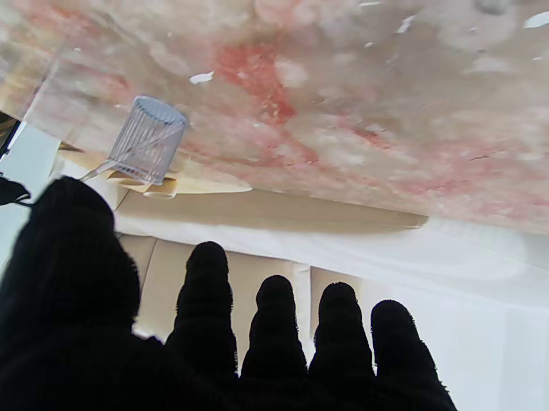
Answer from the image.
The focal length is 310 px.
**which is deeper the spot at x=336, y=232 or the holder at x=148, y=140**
spot at x=336, y=232

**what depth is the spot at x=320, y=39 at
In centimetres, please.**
23.2

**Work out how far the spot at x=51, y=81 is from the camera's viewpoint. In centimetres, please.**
45.7

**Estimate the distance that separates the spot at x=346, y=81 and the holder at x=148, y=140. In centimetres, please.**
30.8

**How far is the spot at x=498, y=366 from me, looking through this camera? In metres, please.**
0.419

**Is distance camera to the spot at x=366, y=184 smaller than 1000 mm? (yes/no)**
Yes.

